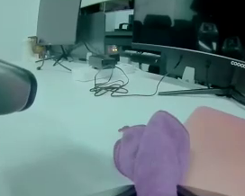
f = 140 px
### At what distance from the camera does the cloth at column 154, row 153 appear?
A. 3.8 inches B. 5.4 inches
A.

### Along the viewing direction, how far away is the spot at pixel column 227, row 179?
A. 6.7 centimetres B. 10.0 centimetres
B.

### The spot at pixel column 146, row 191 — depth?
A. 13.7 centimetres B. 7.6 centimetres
B.

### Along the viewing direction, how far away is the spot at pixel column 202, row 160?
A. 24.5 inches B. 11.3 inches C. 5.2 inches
C.

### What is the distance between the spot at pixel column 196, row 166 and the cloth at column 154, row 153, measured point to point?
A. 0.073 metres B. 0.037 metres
A.

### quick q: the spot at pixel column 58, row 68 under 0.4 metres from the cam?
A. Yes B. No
B.

